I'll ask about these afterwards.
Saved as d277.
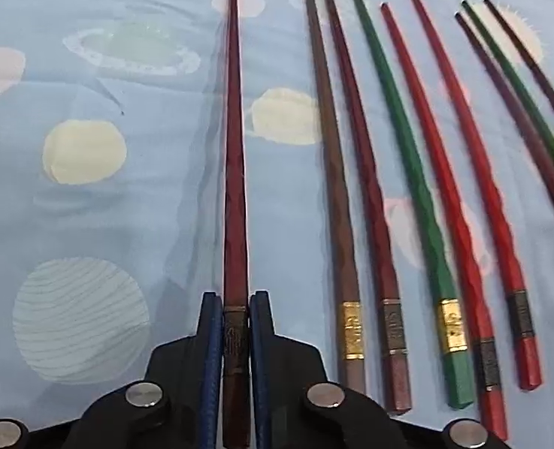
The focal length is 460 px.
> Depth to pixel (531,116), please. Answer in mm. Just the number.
225
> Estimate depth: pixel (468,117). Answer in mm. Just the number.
212
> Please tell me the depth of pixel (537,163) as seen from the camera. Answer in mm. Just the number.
209
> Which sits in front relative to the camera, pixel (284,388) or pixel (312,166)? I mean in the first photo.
pixel (284,388)
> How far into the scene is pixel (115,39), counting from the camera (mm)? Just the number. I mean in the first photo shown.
211
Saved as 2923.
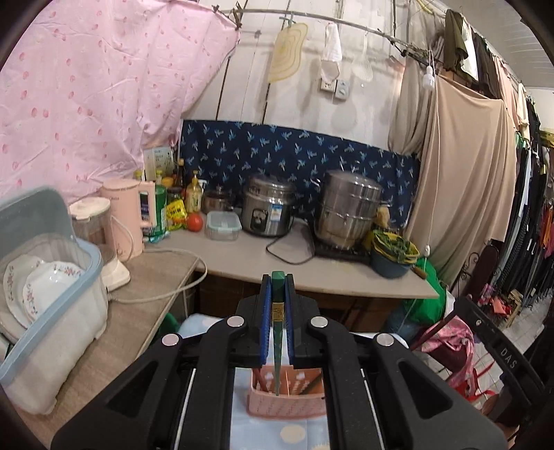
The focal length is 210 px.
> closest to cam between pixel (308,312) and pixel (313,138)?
pixel (308,312)
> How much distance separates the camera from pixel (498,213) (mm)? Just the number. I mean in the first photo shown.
186
